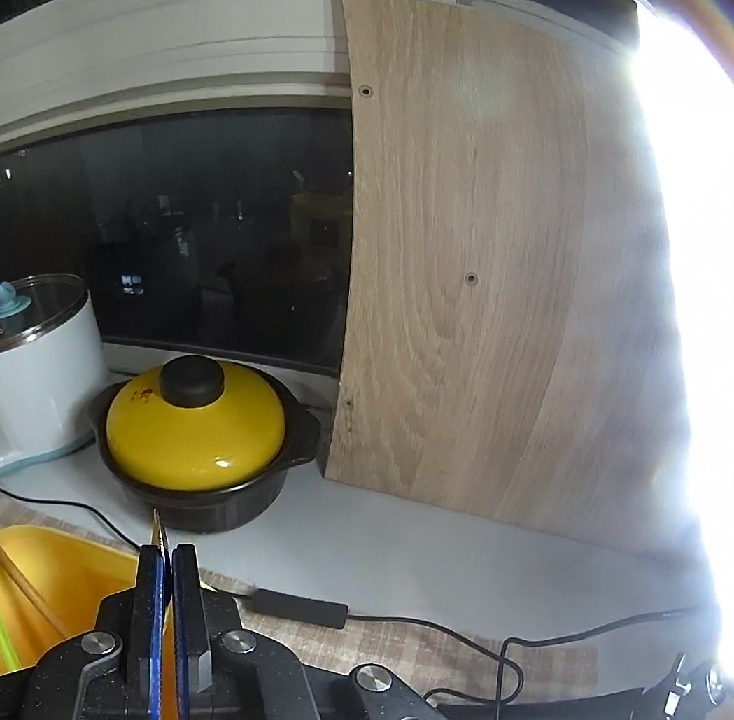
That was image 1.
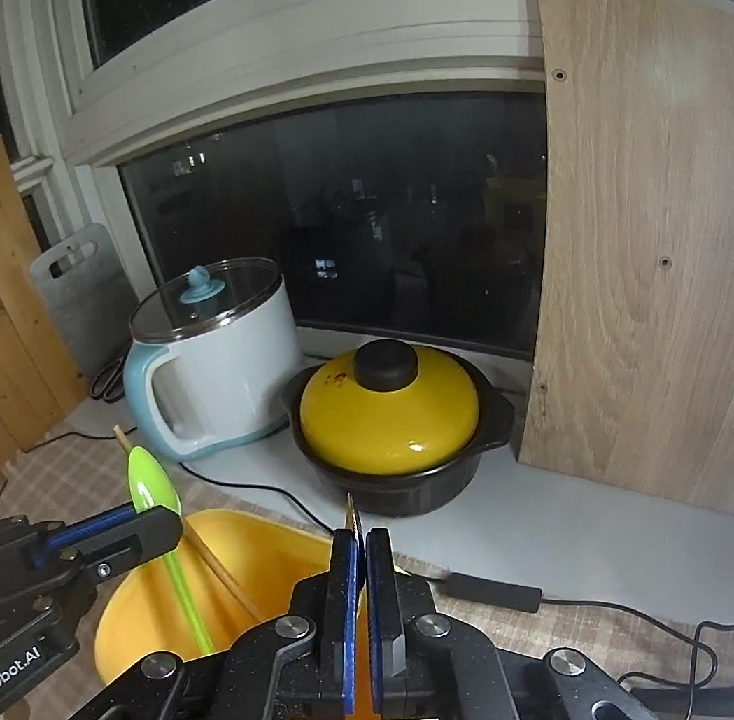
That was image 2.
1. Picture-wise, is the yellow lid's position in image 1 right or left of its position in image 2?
Left
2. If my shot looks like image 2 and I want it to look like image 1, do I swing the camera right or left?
Right
